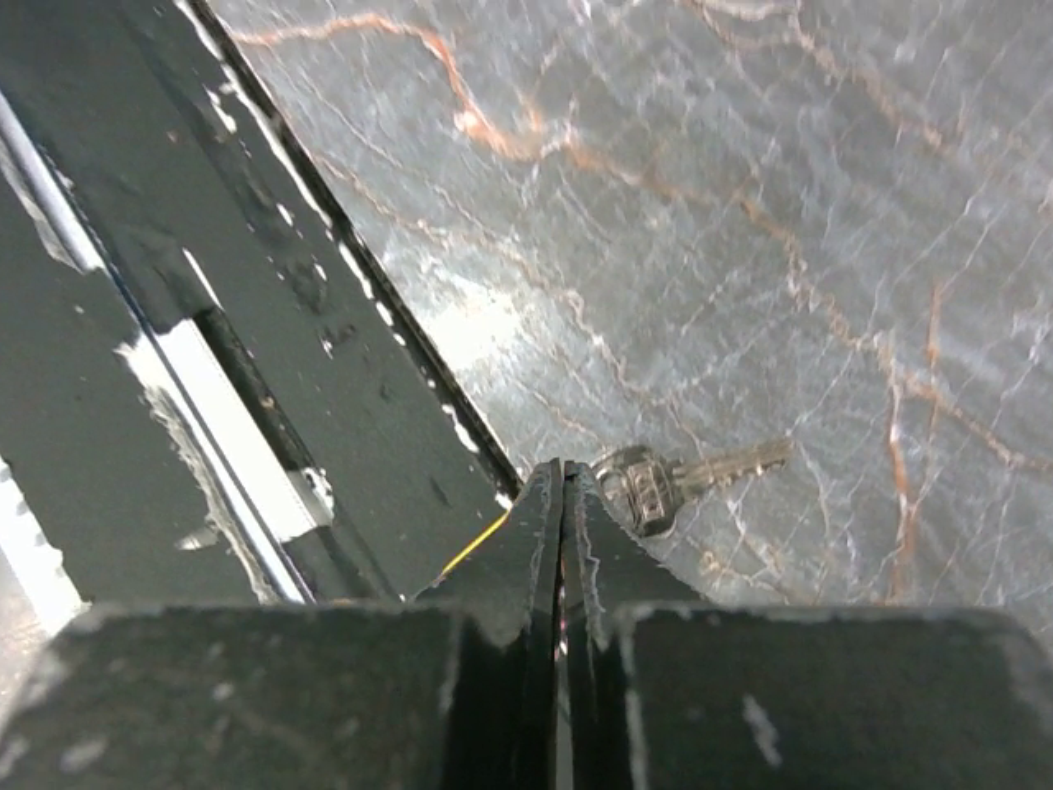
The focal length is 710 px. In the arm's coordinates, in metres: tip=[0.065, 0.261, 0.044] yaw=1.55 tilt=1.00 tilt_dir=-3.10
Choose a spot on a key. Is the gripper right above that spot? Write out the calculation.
Key: at (649, 484)
Spot straight below the gripper: (577, 477)
Offset right in the image ~ 0.018 m
Offset up in the image ~ -0.002 m
Image right, in the arm's axes = (cos(yaw), sin(yaw)) = (cos(1.55), sin(1.55)) = (0.021, 1.000)
Image up, in the arm's axes = (-sin(yaw), cos(yaw)) = (-1.000, 0.021)
Move = offset right * image right + offset up * image up = 0.018 * (0.021, 1.000) + (-0.002) * (-1.000, 0.021) = (0.002, 0.018) m
Target = tip + move = (0.065, 0.261) + (0.002, 0.018) = (0.067, 0.279) m
Length of the move = sqrt(0.002**2 + 0.018**2) = 0.018 m
Lined up (within 0.02 m)? 0.018 < 0.02, so yes
